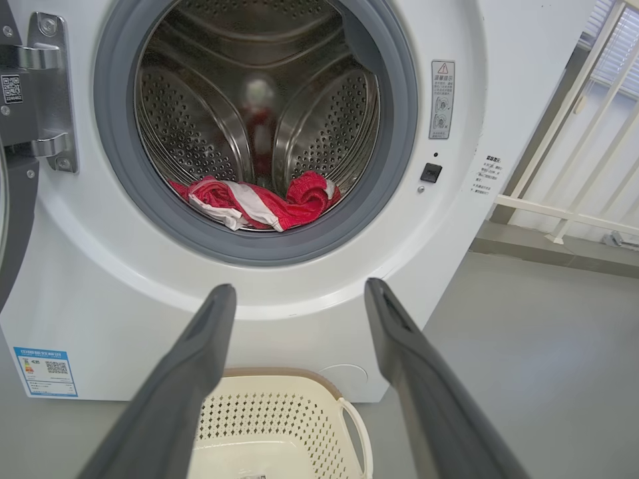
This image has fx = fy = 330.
Depth of the spot at (425, 377) from the viewer?
(1) 13 cm (2) 7 cm
Answer: 2
Find the depth of the spot at (481, 270).
(1) 124 cm (2) 58 cm (3) 27 cm (4) 265 cm
Answer: 1
Need the farther of the spot at (140, 22) and the spot at (620, 366) from the camera.
(1) the spot at (620, 366) (2) the spot at (140, 22)
Answer: 1
Along the viewing direction, how far away is the spot at (336, 301)?
(1) 45 cm (2) 80 cm (3) 14 cm (4) 25 cm
Answer: 1
closer one? the spot at (332, 402) / the spot at (510, 266)
(1) the spot at (332, 402) (2) the spot at (510, 266)
Answer: 1
